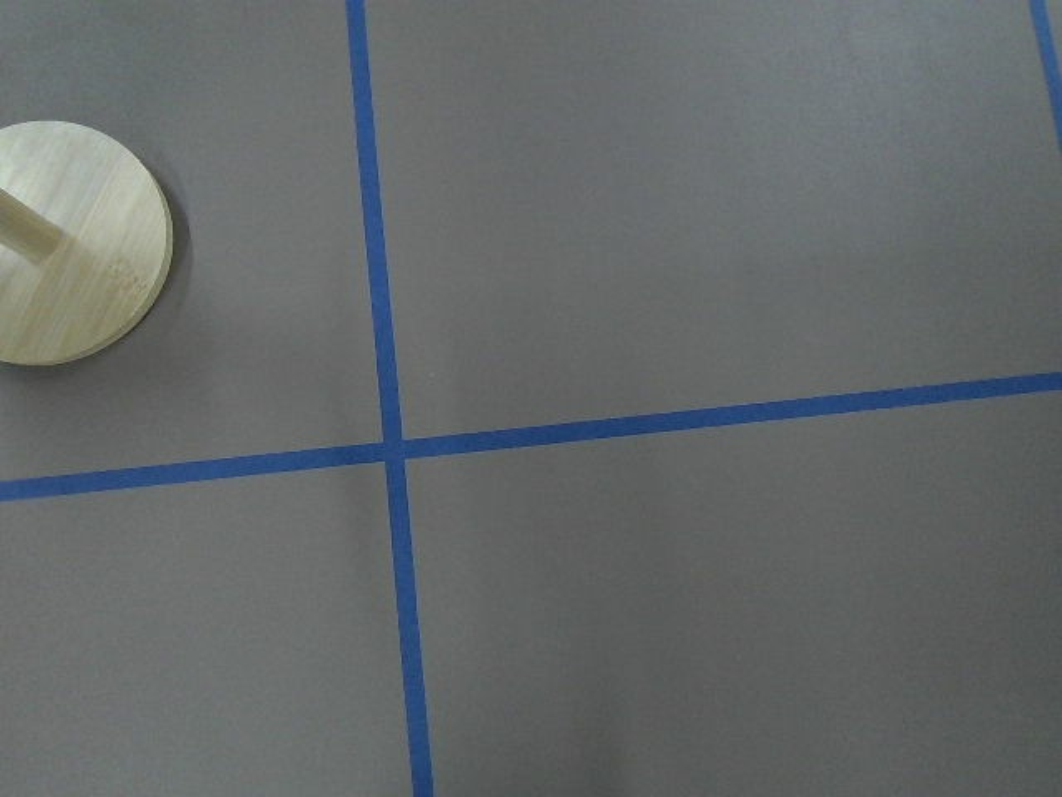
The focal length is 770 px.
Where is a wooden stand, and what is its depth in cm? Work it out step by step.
Pixel: (87, 228)
Opposite edges: (86, 128), (86, 354)
Span in the image = 354 - 128 = 226 px
True span ~ 11.6 cm
Distance from the camera = focal length * true span / span in the image = 770 * 11.6 / 226 = 39.5 cm
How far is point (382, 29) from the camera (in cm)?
42.1
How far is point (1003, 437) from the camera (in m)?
0.41
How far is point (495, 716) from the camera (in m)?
0.38
